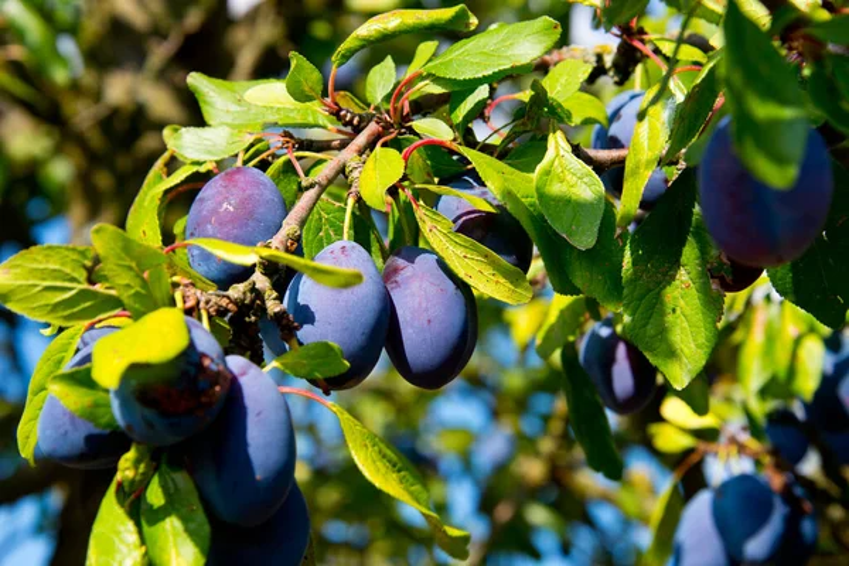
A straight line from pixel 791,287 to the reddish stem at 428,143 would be 11.4 centimeters long.
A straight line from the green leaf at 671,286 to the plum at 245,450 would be 13.5 centimeters long.
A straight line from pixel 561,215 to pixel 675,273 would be 4.1 centimeters long.
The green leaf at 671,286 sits 40.9 centimeters from the camera.
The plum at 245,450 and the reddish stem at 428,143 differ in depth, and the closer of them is the plum.
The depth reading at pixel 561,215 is 39.5 centimeters.
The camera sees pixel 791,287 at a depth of 40.3 centimeters.
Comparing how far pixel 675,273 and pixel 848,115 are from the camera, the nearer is pixel 848,115.
